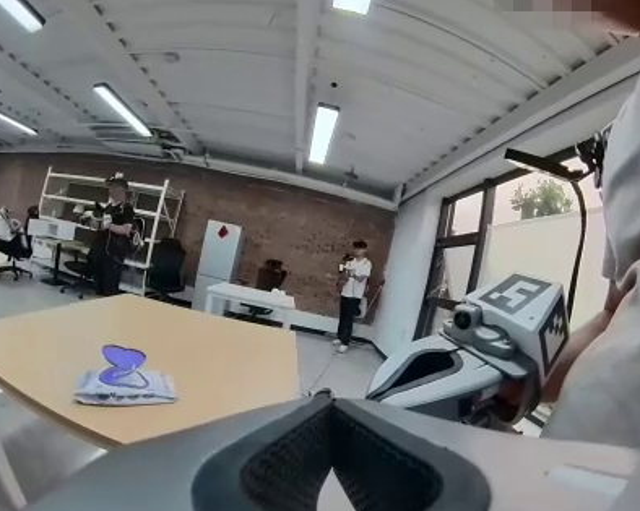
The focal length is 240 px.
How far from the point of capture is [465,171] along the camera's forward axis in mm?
2696

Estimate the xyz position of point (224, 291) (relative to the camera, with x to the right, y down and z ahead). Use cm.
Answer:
(-91.1, 33.2, 224.6)

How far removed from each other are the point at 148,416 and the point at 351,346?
4065mm

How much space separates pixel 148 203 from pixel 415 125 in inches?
186.52

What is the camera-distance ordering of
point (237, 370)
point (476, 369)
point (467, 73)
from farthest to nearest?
point (467, 73), point (237, 370), point (476, 369)

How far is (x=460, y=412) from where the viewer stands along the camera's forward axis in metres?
0.142

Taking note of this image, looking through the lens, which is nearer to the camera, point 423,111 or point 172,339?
point 172,339

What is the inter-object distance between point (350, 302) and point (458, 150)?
265.3 cm

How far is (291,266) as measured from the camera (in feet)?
14.882

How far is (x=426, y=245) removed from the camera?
11.639 feet

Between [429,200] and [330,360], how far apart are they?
112.17 inches

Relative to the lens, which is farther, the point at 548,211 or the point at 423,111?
the point at 423,111

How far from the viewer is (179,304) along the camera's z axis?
160.82 inches

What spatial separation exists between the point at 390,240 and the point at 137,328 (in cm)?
448.1

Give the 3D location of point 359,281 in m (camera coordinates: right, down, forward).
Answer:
(0.626, 0.406, 3.799)

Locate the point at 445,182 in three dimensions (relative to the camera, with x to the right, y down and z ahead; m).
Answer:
(1.737, -1.047, 3.147)

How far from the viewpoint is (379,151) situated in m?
3.406

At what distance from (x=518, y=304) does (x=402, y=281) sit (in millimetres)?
3891

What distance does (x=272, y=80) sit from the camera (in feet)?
7.723

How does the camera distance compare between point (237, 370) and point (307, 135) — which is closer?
point (237, 370)

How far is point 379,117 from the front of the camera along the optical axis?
2.618m

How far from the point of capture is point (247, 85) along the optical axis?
2.481m

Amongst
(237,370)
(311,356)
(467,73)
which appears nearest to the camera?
(237,370)
